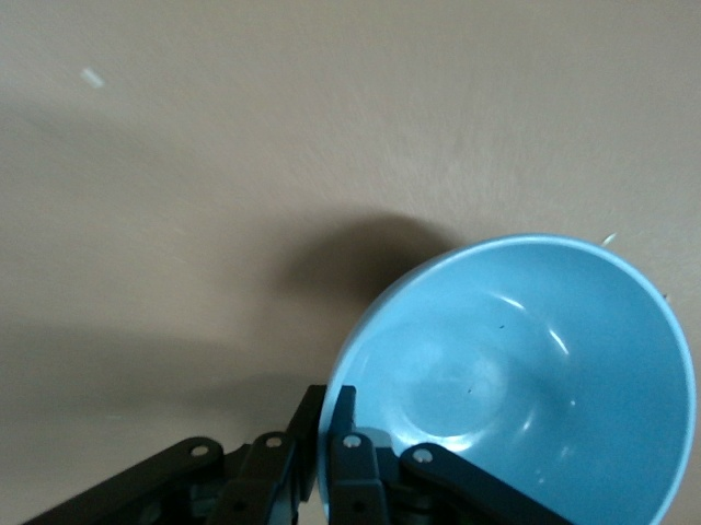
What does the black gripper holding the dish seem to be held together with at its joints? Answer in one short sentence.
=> Its joints seem to be held together with metal screws.
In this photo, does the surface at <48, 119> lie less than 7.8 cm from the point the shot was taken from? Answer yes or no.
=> no
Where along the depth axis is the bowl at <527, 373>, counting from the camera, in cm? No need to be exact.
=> 18 cm
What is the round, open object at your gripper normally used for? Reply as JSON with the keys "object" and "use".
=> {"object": "bowl", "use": "holding food"}
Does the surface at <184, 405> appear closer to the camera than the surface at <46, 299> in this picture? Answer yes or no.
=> no
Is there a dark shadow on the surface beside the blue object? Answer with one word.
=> Yes
